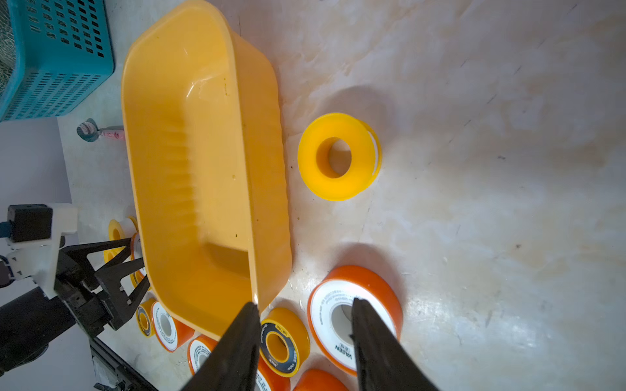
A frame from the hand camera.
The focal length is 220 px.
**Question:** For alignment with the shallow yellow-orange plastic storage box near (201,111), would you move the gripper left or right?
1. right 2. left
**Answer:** 2

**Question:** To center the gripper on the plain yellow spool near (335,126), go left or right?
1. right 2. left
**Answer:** 1

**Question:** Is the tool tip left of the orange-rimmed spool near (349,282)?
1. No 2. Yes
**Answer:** 2

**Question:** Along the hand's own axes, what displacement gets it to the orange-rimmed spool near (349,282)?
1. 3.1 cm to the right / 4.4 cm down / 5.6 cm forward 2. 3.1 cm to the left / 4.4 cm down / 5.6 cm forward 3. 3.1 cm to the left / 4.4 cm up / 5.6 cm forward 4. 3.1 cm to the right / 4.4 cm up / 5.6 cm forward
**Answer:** 1

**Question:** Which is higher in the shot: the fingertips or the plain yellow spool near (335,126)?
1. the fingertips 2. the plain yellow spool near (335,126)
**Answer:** 2

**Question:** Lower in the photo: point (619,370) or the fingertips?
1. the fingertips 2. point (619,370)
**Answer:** 2

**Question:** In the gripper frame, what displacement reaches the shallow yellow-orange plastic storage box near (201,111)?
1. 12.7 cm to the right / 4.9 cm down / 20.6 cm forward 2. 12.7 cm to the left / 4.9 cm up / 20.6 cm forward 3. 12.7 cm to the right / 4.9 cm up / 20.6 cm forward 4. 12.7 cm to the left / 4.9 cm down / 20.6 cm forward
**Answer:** 2

